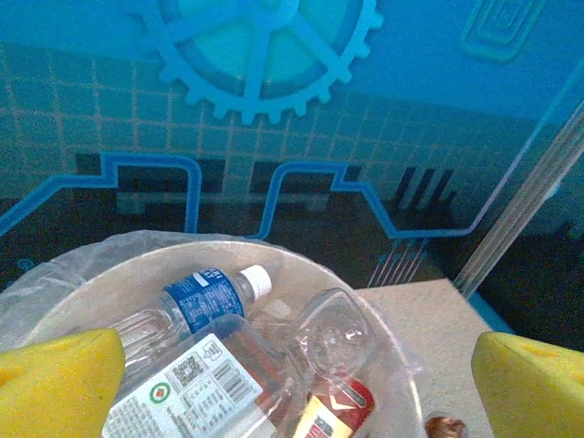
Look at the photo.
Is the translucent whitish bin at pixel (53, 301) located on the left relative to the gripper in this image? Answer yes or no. yes
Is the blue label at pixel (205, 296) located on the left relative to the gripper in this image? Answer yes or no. yes
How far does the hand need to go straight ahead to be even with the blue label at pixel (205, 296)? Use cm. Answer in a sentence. The fingertips would come level with the blue label at pixel (205, 296) after a forward move of 15.1cm.
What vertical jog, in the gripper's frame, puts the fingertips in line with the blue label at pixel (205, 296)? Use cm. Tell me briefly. Shift 10.8cm down.
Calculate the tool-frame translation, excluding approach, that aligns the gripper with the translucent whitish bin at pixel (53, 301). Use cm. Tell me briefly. It's 15.9cm to the left and 7.9cm down.
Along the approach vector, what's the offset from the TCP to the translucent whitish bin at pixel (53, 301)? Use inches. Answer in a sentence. To be level with the translucent whitish bin at pixel (53, 301), the gripper must still advance 4.3in.
